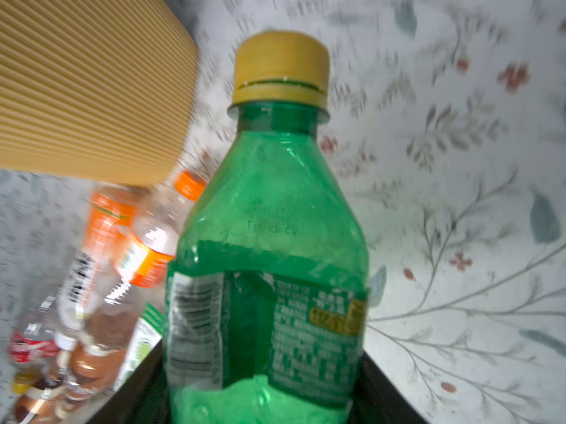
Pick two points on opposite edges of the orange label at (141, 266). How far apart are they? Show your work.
Real size ~ 3.8 cm
Edge pixels: (132, 283), (151, 249)
Apparent size = sqrt((151 - 132)**2 + (283 - 249)**2) = 39 px
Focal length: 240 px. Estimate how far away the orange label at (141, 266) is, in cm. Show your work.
Depth = focal length * real size / apparent size = 240 * 3.8 / 39 = 23.4 cm
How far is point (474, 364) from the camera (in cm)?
15.7
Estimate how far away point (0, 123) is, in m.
0.156
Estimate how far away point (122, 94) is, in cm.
21.2
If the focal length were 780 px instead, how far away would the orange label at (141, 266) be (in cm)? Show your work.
Depth = focal length * real size / apparent size = 780 * 3.8 / 39 = 76.0 cm
